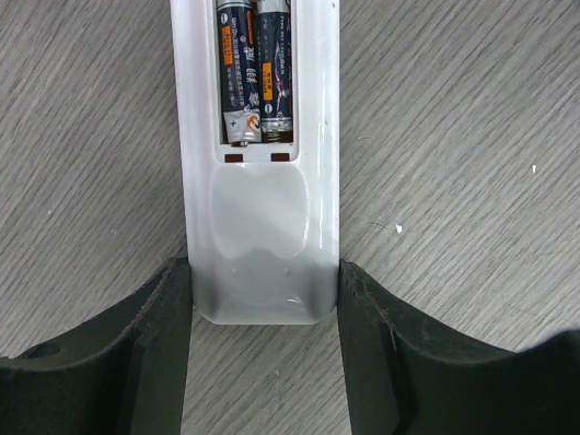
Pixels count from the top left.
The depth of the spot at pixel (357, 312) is 11 centimeters.
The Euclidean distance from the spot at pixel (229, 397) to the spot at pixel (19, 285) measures 9 centimeters.
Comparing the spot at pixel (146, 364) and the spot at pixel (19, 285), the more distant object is the spot at pixel (19, 285).
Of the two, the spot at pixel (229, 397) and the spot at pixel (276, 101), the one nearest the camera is the spot at pixel (276, 101).
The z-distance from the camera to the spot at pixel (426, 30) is 14 centimeters.
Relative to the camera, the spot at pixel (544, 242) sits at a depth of 15 centimeters.
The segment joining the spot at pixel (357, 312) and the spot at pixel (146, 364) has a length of 5 centimeters.
